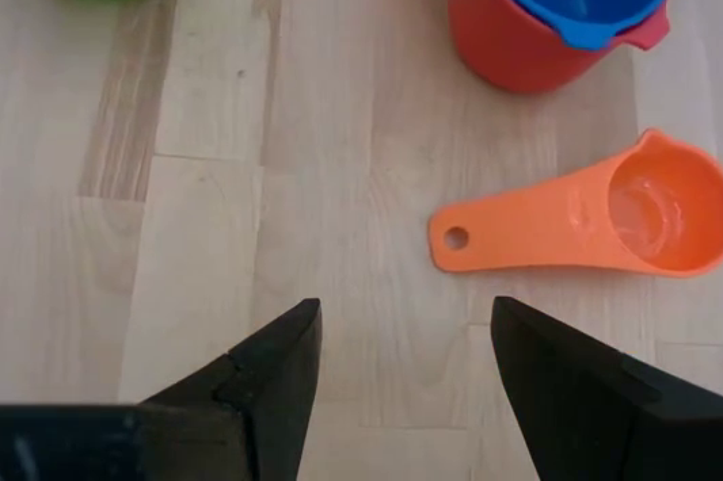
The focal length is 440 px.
how to center the jaws on the orange cup at x=605, y=216? left or right, up or down, how much
In inches, please. Roughly is fine. Number only. Count right and down as positive.
4, 0
After going 5.1 inches forward, am I still short of the orange cup at x=605, y=216?
No
